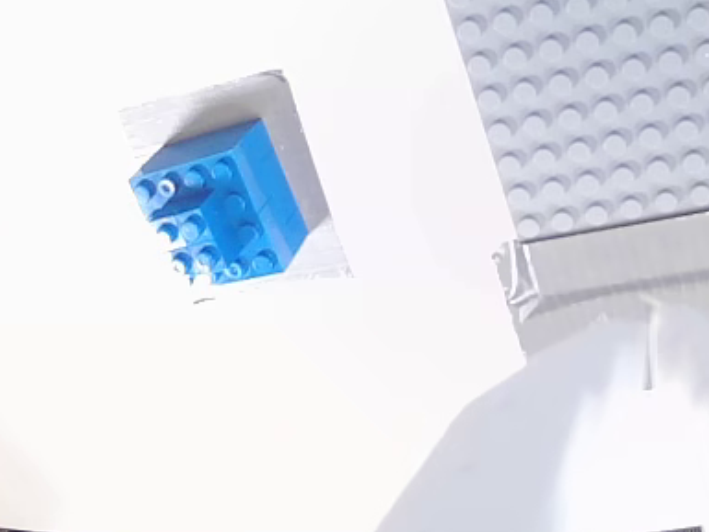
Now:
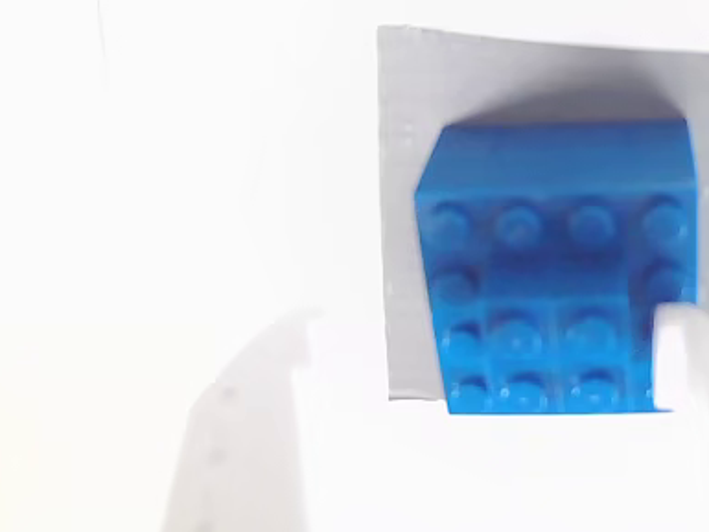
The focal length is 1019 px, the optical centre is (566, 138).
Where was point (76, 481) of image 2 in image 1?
[83, 414]
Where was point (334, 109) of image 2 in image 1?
[119, 153]
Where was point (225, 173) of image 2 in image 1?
[89, 199]
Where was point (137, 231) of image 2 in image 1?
[64, 242]
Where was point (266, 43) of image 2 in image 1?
[83, 130]
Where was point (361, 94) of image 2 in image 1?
[126, 142]
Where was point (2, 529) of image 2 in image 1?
[57, 472]
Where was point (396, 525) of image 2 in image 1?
[237, 388]
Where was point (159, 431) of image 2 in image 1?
[109, 360]
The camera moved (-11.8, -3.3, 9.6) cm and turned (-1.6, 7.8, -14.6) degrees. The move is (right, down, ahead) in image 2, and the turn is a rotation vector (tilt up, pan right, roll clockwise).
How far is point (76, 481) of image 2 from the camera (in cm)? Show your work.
Match in image 1: (83, 414)
Lens distortion: too large to triangulate
Depth ≈ 16.9 cm
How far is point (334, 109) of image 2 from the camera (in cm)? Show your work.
Match in image 1: (119, 153)
Lens distortion: too large to triangulate
Depth ≈ 13.2 cm
